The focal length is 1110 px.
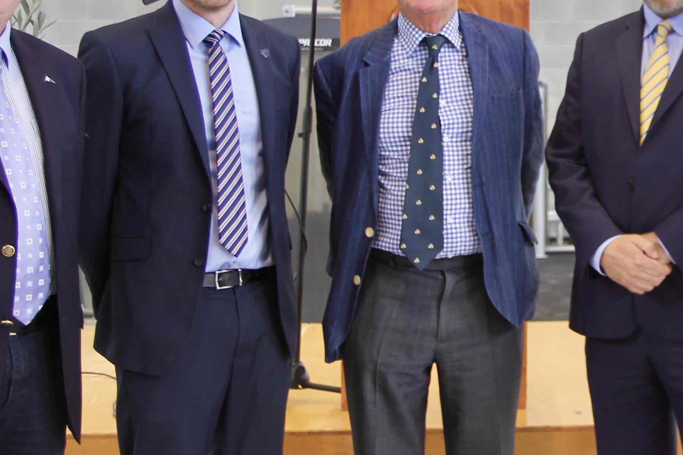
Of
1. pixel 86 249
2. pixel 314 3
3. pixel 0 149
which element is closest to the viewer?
pixel 0 149

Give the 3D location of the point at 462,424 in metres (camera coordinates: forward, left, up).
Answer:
(2.51, -0.28, -0.45)

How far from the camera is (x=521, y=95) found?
2555 mm

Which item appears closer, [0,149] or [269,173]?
[0,149]

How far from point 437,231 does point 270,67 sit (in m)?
0.51

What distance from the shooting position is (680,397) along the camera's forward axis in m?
2.36

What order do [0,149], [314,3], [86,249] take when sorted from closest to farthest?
[0,149], [86,249], [314,3]

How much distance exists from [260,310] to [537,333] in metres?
2.43

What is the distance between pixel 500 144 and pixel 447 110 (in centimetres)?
14

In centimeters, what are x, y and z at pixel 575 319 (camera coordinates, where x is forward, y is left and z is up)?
(252, -54, -21)

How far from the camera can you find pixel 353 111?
252cm

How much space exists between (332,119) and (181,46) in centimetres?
44

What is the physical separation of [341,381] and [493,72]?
1610 millimetres

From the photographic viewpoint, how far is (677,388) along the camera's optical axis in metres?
2.36

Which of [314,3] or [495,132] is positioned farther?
[314,3]

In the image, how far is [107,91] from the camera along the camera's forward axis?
2309 millimetres

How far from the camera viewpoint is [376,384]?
2489 mm

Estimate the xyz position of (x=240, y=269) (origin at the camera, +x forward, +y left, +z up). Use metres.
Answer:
(2.37, 0.21, -0.09)

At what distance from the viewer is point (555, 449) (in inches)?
122

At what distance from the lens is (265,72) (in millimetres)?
2427

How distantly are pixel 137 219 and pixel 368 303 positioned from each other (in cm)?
55

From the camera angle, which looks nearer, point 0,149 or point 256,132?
point 0,149

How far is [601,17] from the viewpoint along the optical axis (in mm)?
8955
